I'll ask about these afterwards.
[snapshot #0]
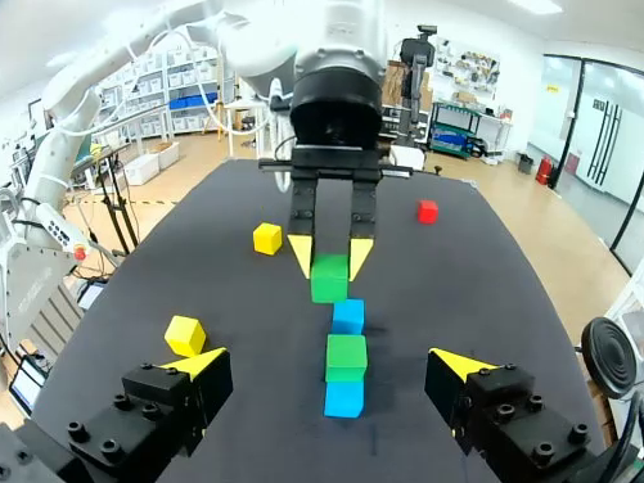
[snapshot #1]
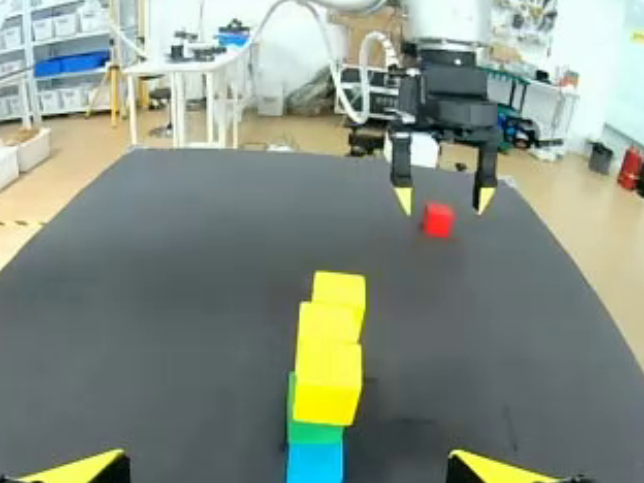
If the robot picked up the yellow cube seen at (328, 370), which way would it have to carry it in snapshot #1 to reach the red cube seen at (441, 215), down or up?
up
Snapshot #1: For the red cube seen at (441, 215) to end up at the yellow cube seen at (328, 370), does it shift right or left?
left
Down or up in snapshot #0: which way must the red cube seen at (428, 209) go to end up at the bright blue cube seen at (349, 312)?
down
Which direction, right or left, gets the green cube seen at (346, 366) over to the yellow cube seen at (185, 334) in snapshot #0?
left
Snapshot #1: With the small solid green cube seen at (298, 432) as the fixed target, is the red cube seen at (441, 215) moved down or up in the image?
down
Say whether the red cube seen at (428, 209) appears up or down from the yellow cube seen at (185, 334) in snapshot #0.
up
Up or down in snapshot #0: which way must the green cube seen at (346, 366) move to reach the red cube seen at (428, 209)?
up
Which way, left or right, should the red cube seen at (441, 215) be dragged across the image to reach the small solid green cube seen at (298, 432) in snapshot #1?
left
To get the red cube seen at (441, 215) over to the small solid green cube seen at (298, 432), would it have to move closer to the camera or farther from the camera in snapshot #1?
closer
